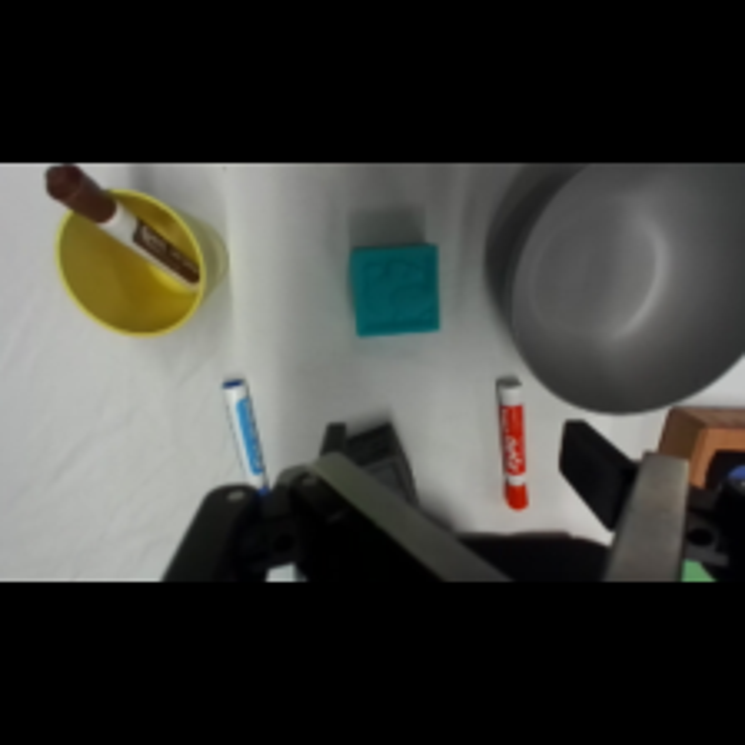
Someone named the side of the blue marker seen at (237, 390) that the red marker seen at (510, 390) is on and got it right. Which side did they name, left or right?
Right
If a line-scan sensor read this frame column by column starting from the left edge, which would it capture first, the yellow cup seen at (118, 287) or the blue marker seen at (237, 390)?
The yellow cup
If we want the red marker seen at (510, 390) and the blue cube seen at (397, 287) less likely to touch, which way should the red marker seen at (510, 390) be nudged sideways in the picture, right or left?
Right
If the wrist camera were rolled a full turn about its viewing axis before the shot, which side of the blue cube seen at (397, 287) would the yellow cup seen at (118, 287) appear on, right or left?
Left
